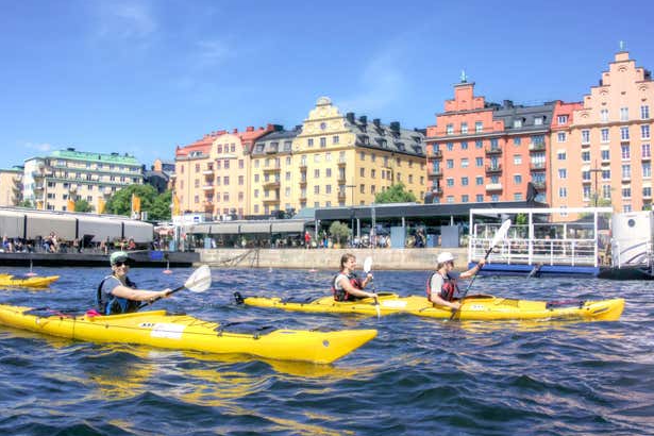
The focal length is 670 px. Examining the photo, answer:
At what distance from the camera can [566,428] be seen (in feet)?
22.1

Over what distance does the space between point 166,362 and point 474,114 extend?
7049 centimetres

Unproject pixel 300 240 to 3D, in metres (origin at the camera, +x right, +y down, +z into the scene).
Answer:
(-2.70, 2.32, 68.12)

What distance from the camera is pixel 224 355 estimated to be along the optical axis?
1022 cm

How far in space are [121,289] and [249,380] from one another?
353 centimetres

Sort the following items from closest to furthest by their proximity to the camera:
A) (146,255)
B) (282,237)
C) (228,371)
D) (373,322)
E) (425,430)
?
(425,430)
(228,371)
(373,322)
(146,255)
(282,237)

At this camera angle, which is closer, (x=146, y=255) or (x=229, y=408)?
(x=229, y=408)

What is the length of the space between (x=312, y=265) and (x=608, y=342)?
1747 inches

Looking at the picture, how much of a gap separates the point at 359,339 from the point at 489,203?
4744 centimetres

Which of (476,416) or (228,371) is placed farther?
(228,371)

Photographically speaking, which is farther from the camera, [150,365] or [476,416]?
[150,365]

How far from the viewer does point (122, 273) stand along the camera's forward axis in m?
11.4

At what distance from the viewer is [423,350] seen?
11.0m

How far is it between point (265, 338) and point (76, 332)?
3.79m

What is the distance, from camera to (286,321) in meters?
14.8

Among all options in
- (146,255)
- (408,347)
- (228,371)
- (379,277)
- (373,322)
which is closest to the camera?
(228,371)

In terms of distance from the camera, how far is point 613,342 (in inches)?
449

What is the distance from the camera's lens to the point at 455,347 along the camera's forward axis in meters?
11.3

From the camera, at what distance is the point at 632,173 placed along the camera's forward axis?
221ft

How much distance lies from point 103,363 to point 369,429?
16.1 feet

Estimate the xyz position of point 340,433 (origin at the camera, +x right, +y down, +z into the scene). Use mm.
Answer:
(137, 2129, 6657)

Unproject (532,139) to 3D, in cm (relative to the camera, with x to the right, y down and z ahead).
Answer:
(2247, -855, 7313)

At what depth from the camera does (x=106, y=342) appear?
37.1 ft
